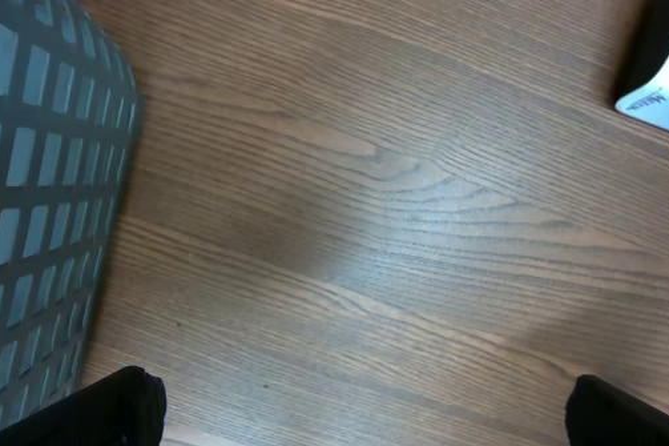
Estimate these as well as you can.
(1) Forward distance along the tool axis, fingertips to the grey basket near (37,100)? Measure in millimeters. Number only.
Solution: 124
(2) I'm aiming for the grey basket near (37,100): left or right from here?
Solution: left
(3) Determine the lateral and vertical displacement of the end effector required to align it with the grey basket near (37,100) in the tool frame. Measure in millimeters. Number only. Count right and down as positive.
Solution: [-141, -45]
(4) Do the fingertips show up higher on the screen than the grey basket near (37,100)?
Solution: no
